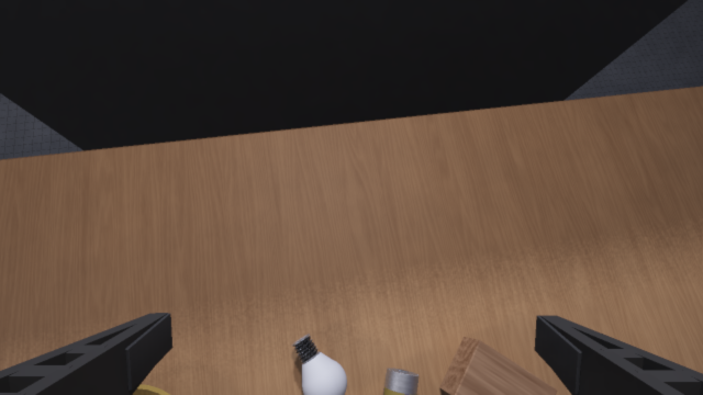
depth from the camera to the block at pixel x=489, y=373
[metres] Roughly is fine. 0.28 metres
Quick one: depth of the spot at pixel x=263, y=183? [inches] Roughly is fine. 13 inches
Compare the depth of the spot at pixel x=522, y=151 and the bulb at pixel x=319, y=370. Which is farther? The spot at pixel x=522, y=151
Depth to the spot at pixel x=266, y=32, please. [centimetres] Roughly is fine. 51 centimetres
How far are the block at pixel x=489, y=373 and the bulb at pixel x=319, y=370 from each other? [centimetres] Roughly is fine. 13 centimetres
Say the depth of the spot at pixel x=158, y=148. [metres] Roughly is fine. 0.34 metres
